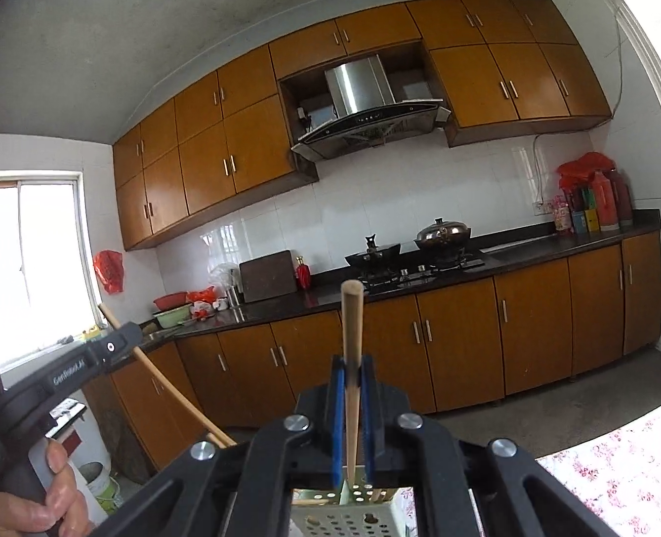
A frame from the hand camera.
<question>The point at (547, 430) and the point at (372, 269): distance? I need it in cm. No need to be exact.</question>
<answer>120</answer>
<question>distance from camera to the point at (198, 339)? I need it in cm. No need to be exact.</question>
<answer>168</answer>
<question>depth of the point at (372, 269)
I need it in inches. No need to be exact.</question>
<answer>62</answer>
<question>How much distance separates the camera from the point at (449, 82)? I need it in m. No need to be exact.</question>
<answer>1.32</answer>
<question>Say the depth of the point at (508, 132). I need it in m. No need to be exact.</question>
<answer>1.46</answer>
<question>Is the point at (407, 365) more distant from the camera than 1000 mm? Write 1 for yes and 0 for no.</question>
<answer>1</answer>
